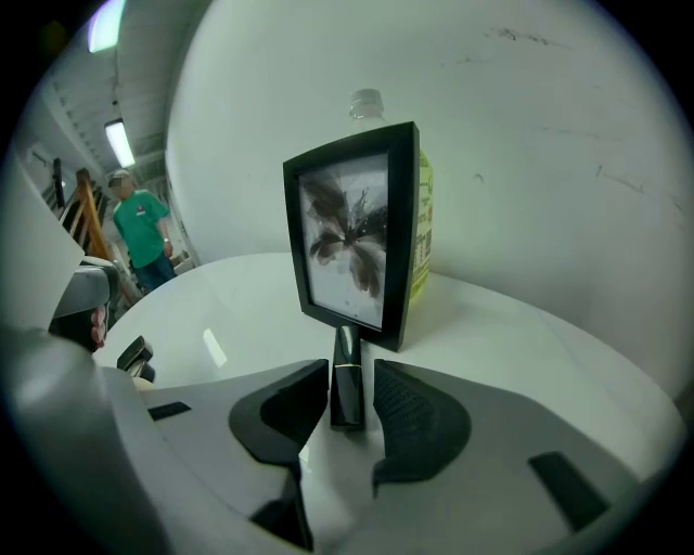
Along the camera's viewing axis, the lipstick @ 346,349 is 116 mm out.
In camera coordinates, the spot at pixel 454,287 has a depth of 183 mm.
The spot at pixel 470,321 and the spot at pixel 277,323 differ in depth, and the closer of them is the spot at pixel 470,321.
Of the spot at pixel 274,338 and the spot at pixel 322,230, nearest the camera position is the spot at pixel 322,230.
From the viewpoint of this photo, the spot at pixel 235,355 is 139 mm away.
The distance between the lens and the spot at pixel 281,144 is 267 mm.
